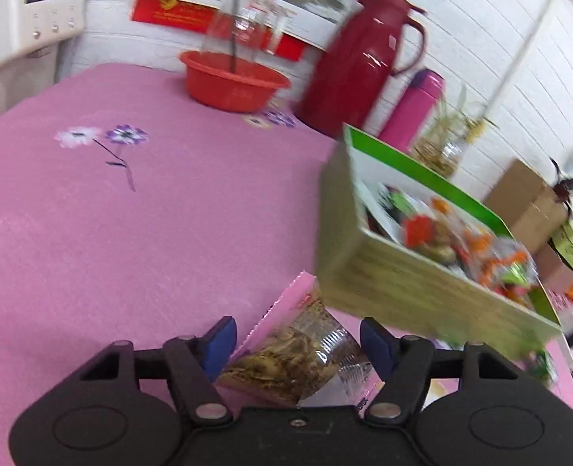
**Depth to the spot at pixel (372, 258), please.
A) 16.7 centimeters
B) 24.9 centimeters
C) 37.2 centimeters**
A

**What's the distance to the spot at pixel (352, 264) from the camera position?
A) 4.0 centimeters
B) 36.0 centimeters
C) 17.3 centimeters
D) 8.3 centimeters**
C

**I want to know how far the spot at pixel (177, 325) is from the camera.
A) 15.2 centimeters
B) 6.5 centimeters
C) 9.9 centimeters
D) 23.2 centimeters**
A

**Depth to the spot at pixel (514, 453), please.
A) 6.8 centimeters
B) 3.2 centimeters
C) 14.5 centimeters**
B

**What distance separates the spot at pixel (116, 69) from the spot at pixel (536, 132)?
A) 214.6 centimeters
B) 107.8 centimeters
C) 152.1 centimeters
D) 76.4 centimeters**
B

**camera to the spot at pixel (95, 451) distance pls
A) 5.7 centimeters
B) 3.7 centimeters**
B

